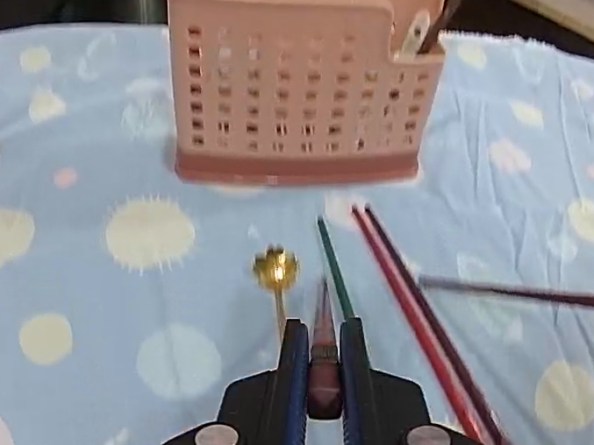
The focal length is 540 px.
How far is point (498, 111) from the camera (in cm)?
50.1
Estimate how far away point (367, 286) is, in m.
0.339
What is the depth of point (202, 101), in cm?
34.8
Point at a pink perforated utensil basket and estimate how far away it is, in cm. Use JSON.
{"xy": [295, 85], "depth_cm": 34.4}
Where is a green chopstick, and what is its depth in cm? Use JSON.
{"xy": [344, 299], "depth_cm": 32.8}
